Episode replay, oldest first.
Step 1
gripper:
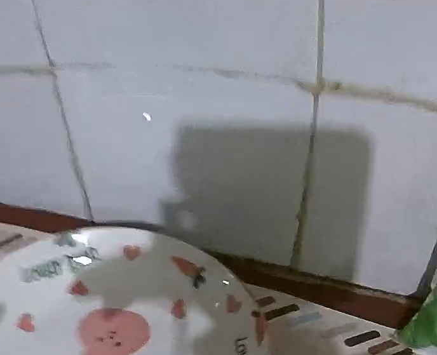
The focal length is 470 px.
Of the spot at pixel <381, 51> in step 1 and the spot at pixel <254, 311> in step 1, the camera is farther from the spot at pixel <254, 311> in step 1.
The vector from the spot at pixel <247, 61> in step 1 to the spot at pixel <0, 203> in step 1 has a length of 25 centimeters.
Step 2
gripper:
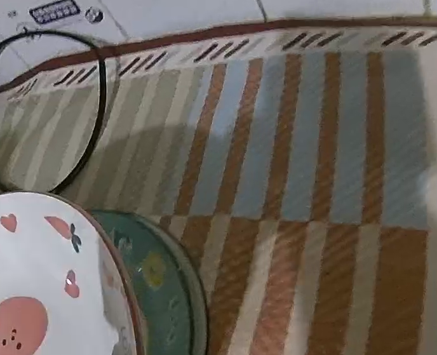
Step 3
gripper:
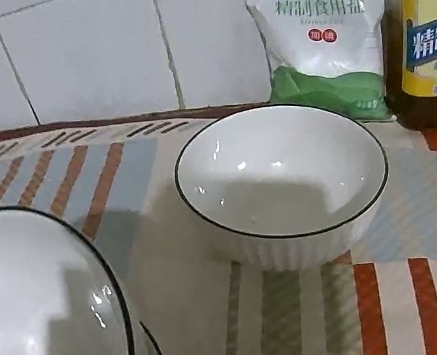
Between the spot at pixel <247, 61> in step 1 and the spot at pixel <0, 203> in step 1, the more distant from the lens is the spot at pixel <0, 203> in step 1.
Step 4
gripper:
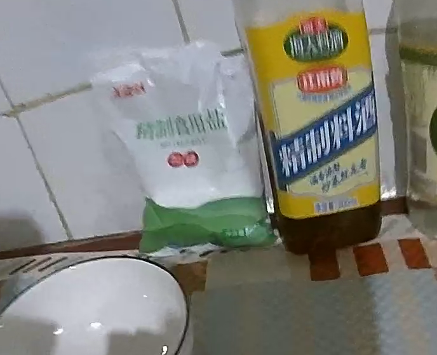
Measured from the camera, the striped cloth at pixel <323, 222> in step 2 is 30 centimeters away.
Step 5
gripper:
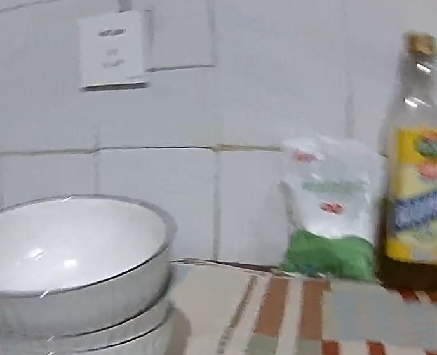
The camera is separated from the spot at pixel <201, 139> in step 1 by 27 centimeters.
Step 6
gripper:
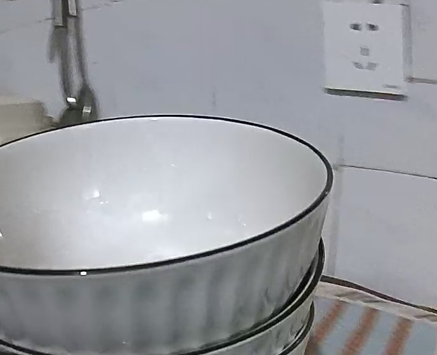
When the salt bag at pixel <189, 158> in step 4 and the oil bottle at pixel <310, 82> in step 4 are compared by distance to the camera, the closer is the oil bottle.
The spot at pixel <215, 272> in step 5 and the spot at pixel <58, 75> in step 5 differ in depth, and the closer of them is the spot at pixel <215, 272> in step 5.
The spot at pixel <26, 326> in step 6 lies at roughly 8 centimeters from the camera.
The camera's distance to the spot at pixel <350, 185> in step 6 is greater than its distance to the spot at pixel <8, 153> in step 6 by 34 centimeters.
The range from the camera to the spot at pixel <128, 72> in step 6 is 62 centimeters.
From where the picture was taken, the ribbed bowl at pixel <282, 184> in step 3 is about 31 centimeters away.
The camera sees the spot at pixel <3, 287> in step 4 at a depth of 37 centimeters.
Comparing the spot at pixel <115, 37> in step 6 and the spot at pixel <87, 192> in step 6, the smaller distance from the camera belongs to the spot at pixel <87, 192> in step 6.
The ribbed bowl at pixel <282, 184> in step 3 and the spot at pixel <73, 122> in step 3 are 24 centimeters apart.
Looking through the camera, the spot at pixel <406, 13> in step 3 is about 32 centimeters away.
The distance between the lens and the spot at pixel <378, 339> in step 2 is 24 centimeters.
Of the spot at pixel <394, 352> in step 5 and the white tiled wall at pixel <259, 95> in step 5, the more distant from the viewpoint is the white tiled wall at pixel <259, 95> in step 5.
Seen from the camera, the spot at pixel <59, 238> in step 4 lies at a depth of 42 centimeters.
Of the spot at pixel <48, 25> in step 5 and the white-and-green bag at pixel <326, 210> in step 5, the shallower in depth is the white-and-green bag at pixel <326, 210> in step 5.
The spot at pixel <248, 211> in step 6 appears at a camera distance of 16 centimeters.
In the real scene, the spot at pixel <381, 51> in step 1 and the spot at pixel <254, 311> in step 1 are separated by 15 centimeters, point to point.
